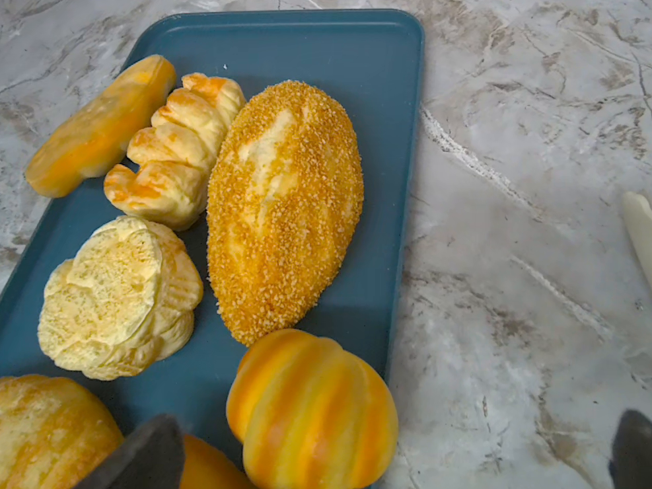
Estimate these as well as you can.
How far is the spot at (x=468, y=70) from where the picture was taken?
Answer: 13.2 in
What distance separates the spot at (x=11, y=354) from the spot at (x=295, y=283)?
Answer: 8.0 in
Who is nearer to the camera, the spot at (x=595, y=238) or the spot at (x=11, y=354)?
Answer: the spot at (x=595, y=238)
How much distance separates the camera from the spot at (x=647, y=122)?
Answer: 10.9 in
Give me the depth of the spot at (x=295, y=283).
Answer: 10.3 in
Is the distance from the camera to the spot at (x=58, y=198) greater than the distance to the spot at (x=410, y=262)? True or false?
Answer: true
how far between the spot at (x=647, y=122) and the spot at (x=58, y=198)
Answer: 17.3 in
